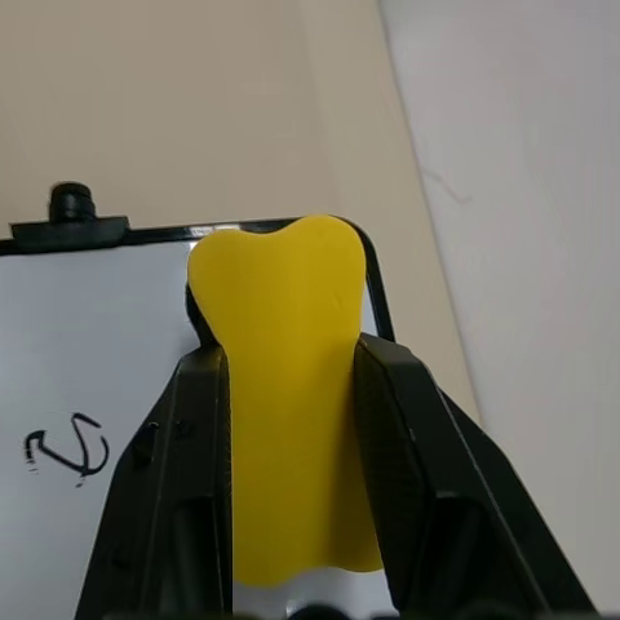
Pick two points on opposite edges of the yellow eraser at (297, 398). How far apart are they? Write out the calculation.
True span ≈ 6.1 cm
Endpoints: (272, 231), (323, 567)
Span in pixels = √((323 - 272)² + (567 - 231)²) = 340 px
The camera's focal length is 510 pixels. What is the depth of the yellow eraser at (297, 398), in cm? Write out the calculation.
Distance from the camera = focal length · true span / span in pixels = 510 · 6.1 / 340 = 9.2 cm
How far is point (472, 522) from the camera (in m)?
0.062
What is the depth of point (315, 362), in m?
0.095
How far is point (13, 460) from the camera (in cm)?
12.6
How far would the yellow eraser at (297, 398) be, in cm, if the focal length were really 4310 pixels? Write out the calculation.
Distance from the camera = focal length · true span / span in pixels = 4310 · 6.1 / 340 = 77.3 cm
